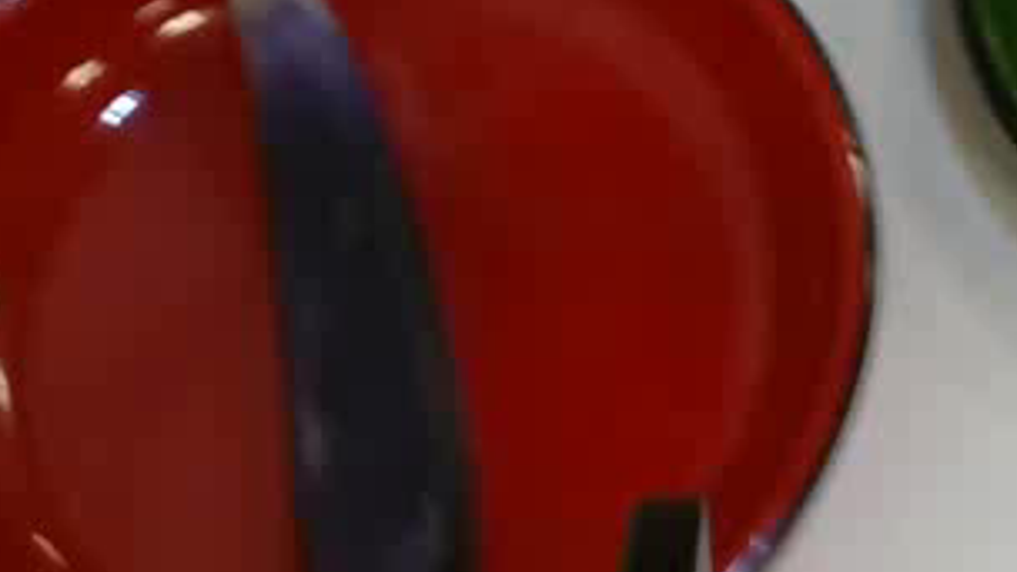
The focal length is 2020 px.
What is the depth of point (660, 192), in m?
0.502
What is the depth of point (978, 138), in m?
0.508
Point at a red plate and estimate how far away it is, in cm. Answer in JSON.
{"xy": [617, 112], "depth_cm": 51.2}
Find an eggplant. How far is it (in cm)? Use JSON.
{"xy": [362, 332], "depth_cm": 45.5}
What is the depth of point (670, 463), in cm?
47.0
